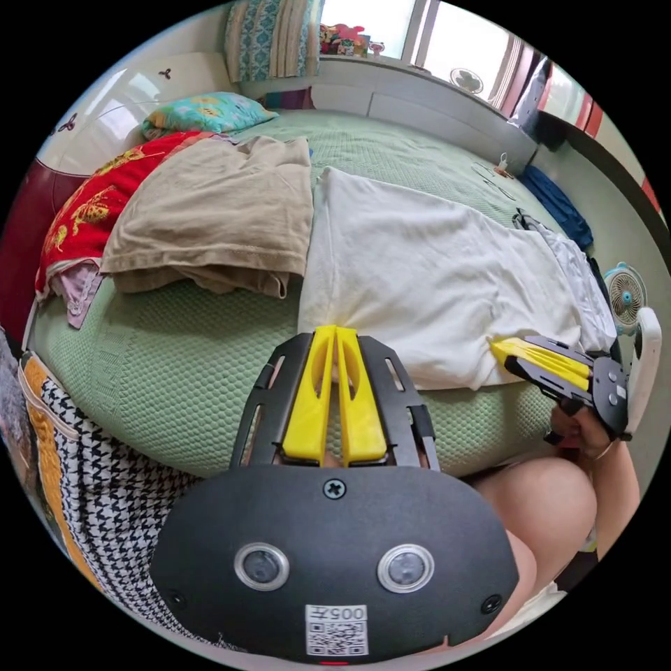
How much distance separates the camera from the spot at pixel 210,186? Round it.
18 cm.
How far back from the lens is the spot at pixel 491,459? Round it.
20 cm.
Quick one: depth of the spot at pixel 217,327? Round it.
20 cm.
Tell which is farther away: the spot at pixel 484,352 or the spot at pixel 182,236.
The spot at pixel 484,352.
